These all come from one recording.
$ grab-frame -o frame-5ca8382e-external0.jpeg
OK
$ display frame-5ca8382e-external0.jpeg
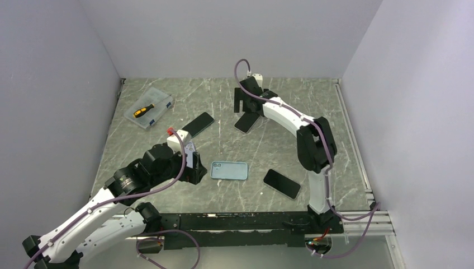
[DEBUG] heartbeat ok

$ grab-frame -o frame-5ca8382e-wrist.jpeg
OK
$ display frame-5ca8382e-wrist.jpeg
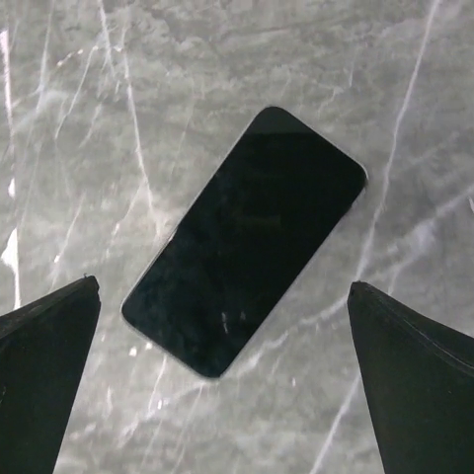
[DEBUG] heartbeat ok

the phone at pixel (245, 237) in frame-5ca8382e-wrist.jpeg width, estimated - 0.070 metres.
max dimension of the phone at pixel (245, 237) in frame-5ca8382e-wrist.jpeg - 0.148 metres.
